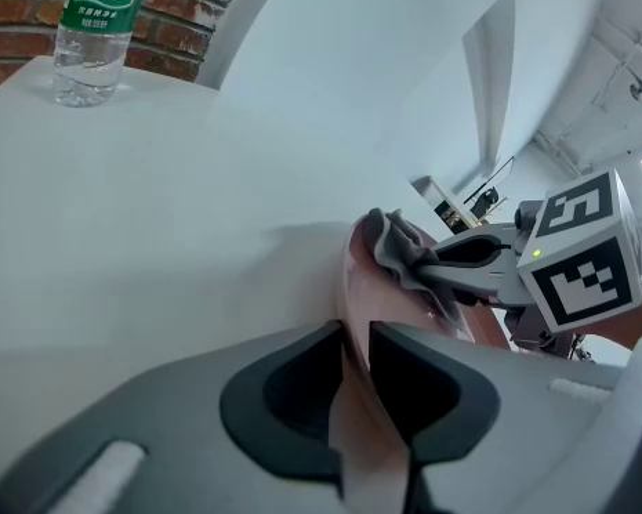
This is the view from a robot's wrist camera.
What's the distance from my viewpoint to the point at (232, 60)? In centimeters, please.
~20.9 cm.
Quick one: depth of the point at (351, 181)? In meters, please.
~0.308 m.
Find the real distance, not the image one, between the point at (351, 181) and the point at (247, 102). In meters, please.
~0.212 m.
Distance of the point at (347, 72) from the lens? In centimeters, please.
~29.6 cm.
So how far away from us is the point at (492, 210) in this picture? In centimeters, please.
~172.8 cm.
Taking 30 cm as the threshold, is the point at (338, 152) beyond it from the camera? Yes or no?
Yes.
